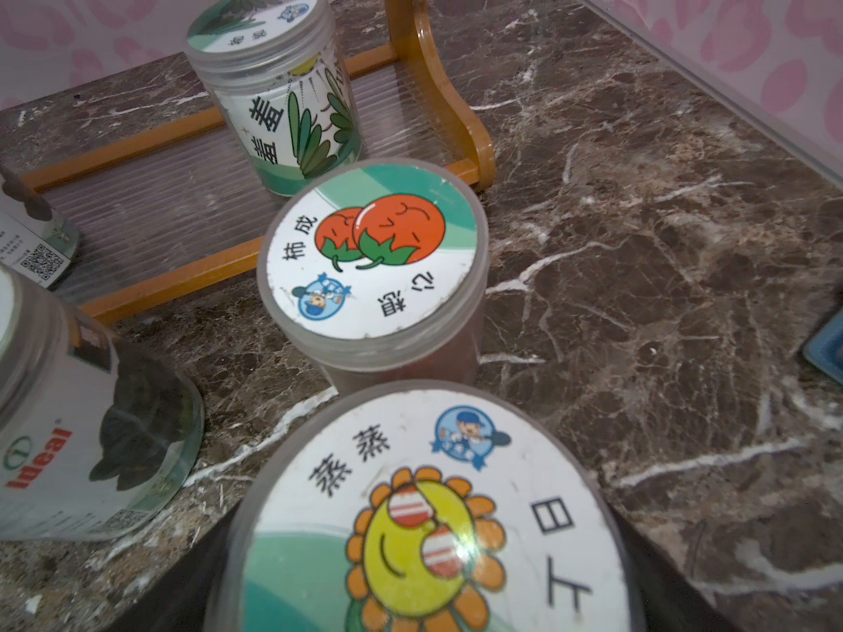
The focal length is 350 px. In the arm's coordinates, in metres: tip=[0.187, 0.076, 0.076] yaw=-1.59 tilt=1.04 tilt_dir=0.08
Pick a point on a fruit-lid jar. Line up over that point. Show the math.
Fruit-lid jar: at (263, 53)
Spot straight below the gripper: (414, 518)
Offset right in the image ≈ -0.074 m
Offset up in the image ≈ 0.197 m
Image right, in the arm's axes = (cos(yaw), sin(yaw)) = (cos(-1.59), sin(-1.59)) = (-0.019, -1.000)
Image up, in the arm's axes = (-sin(yaw), cos(yaw)) = (1.000, -0.019)
Move = offset right × image right + offset up × image up = -0.074 × (-0.019, -1.000) + 0.197 × (1.000, -0.019) = (0.198, 0.070) m
Goal = tip + move = (0.187, 0.076) + (0.198, 0.070) = (0.385, 0.146) m
Distance to move = √(0.198² + 0.070²) = 0.210 m
Already lined up (within 0.02 m)? 0.210 ≥ 0.02, so no
